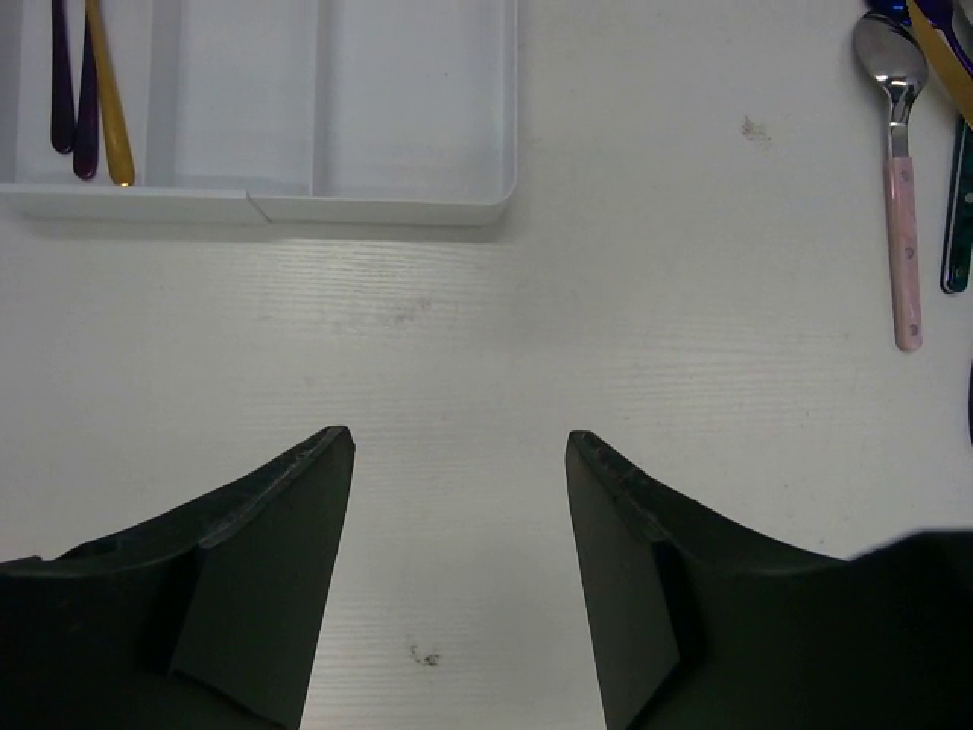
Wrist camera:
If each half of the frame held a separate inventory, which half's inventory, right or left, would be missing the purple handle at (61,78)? right
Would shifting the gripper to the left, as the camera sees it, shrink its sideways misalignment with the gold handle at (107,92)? yes
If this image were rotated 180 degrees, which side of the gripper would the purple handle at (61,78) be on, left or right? right
